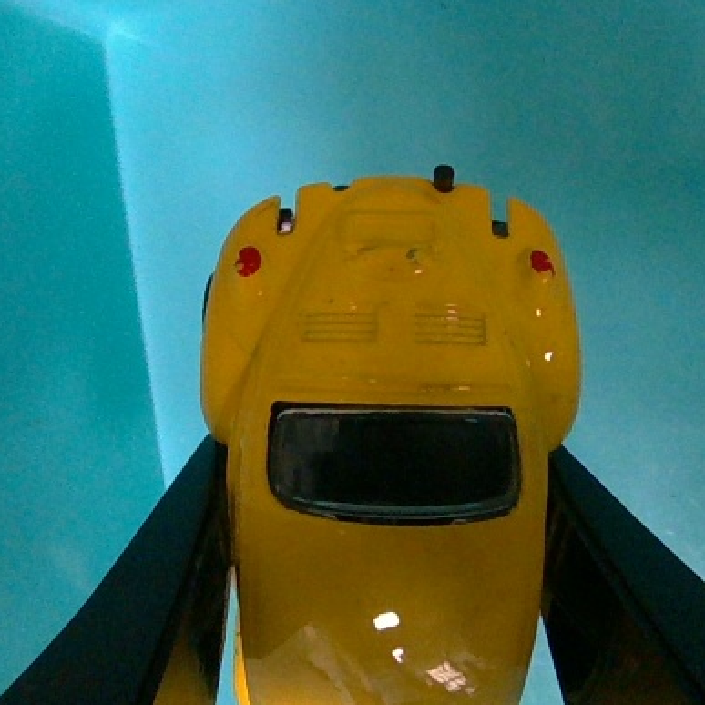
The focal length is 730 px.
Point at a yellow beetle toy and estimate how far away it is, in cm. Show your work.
Pixel: (390, 443)
Edges: (217, 439), (561, 439)
Size in pixels = 561 - 217 = 344 px
Real size: about 3.8 cm
Distance from the camera = focal length * real size / size in pixels = 730 * 3.8 / 344 = 8.1 cm
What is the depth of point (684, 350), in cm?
18.9
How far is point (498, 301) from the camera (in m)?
0.078
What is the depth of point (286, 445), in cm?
7.5
